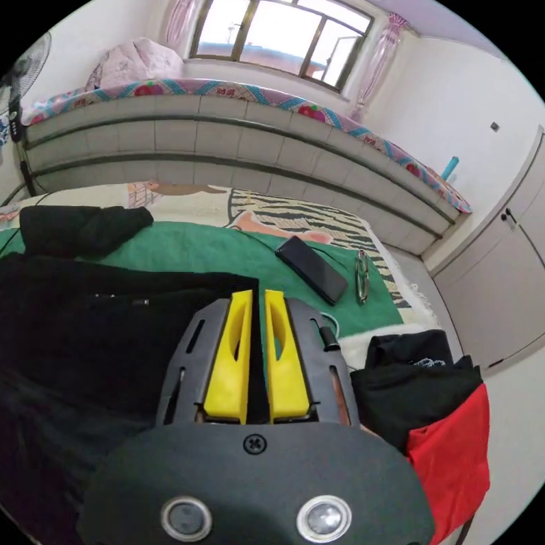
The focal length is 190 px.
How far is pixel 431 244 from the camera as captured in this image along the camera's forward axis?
1.807 meters

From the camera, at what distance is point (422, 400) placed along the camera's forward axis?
0.194 metres

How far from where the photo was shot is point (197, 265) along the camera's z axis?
392 millimetres

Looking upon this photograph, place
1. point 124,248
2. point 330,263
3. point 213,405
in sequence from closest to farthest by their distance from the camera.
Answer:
point 213,405 < point 124,248 < point 330,263

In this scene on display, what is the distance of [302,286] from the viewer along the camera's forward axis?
45.1 centimetres

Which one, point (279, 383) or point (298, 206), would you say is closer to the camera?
point (279, 383)

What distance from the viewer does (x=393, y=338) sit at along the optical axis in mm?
331

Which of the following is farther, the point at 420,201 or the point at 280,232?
the point at 420,201

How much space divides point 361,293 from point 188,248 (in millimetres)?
452

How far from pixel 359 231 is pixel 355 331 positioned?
0.465 metres

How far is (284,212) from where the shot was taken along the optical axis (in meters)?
0.647

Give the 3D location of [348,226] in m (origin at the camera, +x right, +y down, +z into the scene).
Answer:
(0.299, -0.185, 0.728)

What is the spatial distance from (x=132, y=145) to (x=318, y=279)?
1266 mm

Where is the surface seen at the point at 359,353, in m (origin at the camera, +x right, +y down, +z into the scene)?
(0.172, 0.154, 0.333)

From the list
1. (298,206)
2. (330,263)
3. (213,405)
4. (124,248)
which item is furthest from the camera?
(298,206)

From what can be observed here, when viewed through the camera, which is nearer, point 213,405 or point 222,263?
point 213,405

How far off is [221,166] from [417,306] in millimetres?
1208

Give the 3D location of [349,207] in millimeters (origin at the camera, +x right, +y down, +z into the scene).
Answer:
(597, -511, 1405)

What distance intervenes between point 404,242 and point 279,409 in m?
2.244

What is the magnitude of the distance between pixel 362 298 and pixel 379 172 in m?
1.171

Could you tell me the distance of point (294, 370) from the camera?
0.069 metres

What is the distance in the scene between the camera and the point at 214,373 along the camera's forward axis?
0.065m

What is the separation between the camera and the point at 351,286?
0.504 metres
